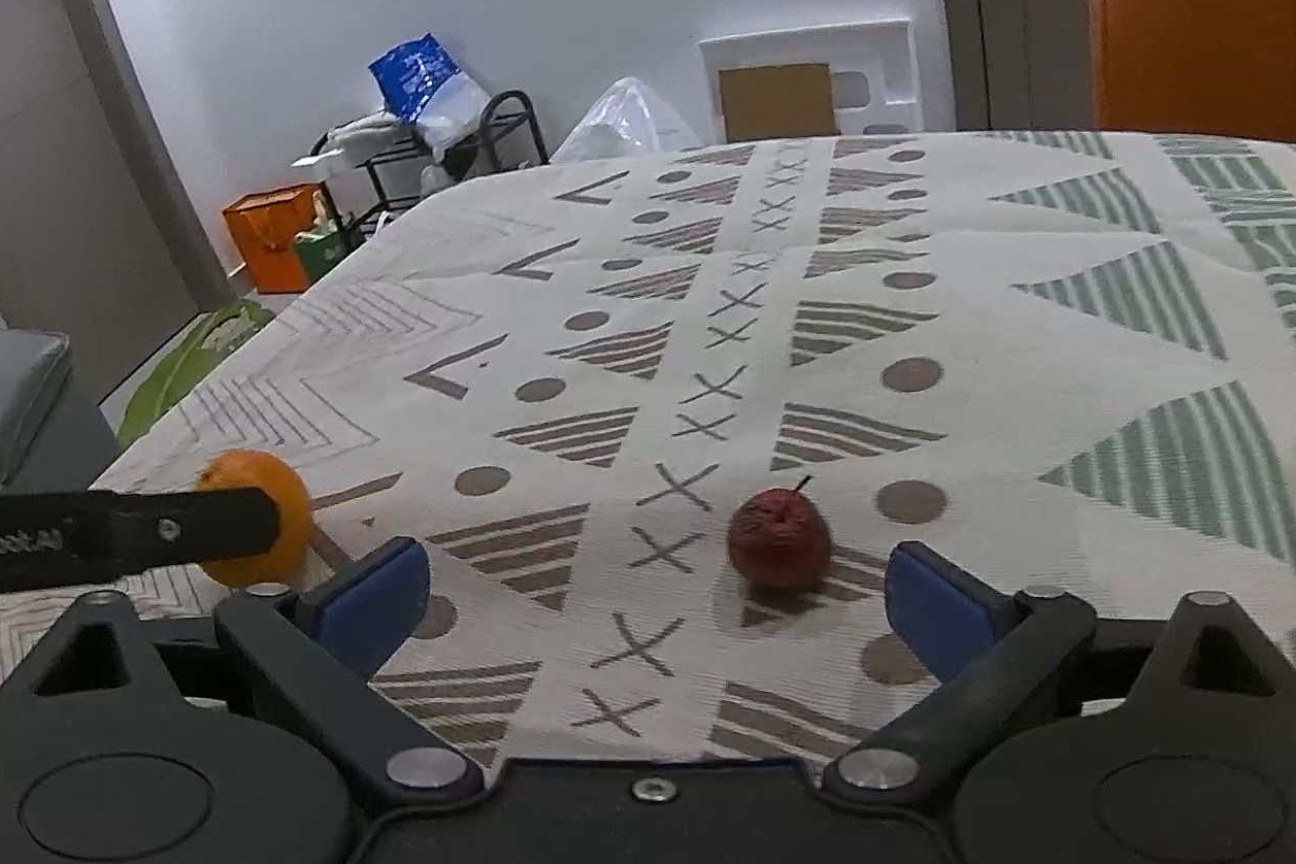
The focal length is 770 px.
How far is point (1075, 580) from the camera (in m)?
0.155
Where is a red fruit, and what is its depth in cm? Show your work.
Location: (779, 538)
Opposite edges: (762, 491), (796, 598)
Apparent size = √((796 - 762)² + (598 - 491)²) = 112 px
Physical size ≈ 2.7 cm
Depth = focal length × physical size / apparent size = 770 × 2.7 / 112 = 18.6 cm
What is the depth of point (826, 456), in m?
0.210
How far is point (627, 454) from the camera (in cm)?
22.8
